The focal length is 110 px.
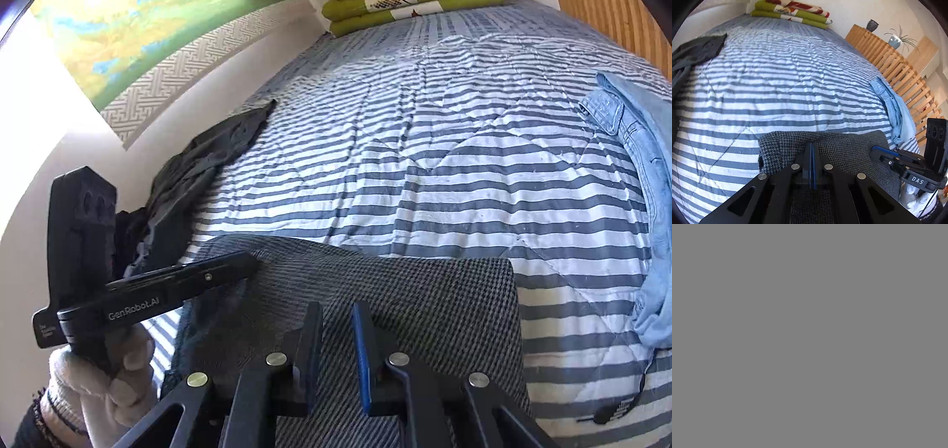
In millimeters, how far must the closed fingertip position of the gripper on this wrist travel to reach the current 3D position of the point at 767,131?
75

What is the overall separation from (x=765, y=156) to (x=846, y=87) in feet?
0.959

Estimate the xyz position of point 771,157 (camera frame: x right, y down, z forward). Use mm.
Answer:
(-49, 50, 119)

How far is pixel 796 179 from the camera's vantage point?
0.075 m

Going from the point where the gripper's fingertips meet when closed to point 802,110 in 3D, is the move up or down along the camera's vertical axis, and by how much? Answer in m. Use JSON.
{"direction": "up", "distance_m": 0.049}

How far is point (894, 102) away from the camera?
0.298 m

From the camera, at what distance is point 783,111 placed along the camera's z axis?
0.186 metres

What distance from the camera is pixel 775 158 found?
0.120 m

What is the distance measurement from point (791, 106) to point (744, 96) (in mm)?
97

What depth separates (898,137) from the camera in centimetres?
26.3

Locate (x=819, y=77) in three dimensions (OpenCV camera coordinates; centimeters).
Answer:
(2.3, -11.1, 27.7)

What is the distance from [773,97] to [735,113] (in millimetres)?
81

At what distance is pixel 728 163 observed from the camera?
107 millimetres

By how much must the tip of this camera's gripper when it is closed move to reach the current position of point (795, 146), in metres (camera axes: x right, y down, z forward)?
(-0.021, 0.004, 0.007)

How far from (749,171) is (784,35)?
1.835 feet

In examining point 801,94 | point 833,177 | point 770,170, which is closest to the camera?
point 833,177

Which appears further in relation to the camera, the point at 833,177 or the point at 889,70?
the point at 889,70

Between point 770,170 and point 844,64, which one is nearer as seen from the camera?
point 770,170

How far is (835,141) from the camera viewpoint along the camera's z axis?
169 mm

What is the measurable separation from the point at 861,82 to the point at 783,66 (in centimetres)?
30.0

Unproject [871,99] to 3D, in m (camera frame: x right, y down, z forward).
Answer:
(0.218, -0.067, 0.332)

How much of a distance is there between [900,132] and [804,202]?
0.354 metres

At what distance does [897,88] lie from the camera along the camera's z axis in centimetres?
59.4

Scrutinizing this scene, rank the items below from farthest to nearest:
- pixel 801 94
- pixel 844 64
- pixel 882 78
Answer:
pixel 882 78, pixel 844 64, pixel 801 94

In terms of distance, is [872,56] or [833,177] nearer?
[833,177]

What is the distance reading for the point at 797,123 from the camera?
0.185 metres

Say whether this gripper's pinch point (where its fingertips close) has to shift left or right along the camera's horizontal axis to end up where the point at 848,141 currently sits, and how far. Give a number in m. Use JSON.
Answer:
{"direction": "right", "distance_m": 0.066}
